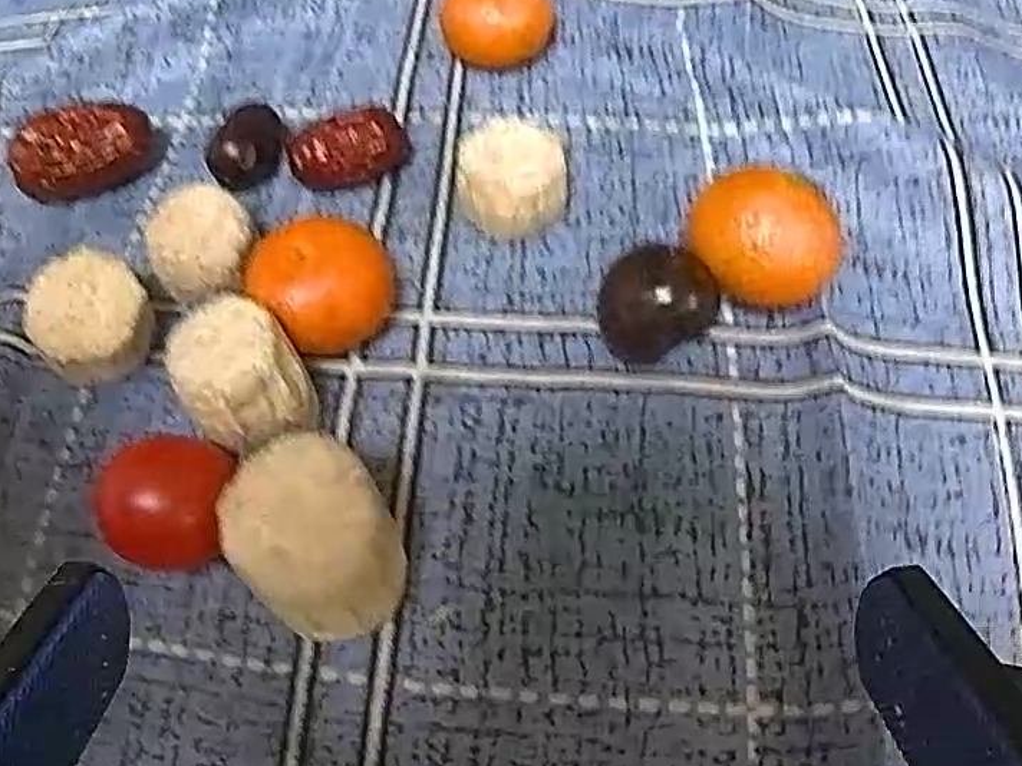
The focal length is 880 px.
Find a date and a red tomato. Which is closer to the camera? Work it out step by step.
Date: pixel (363, 144), depth ~ 22.6 cm
Red tomato: pixel (157, 486), depth ~ 16.0 cm
Depths: 16.0 < 22.6
Closer: red tomato
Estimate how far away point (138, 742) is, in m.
0.15
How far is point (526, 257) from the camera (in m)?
0.22
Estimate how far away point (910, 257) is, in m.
0.21
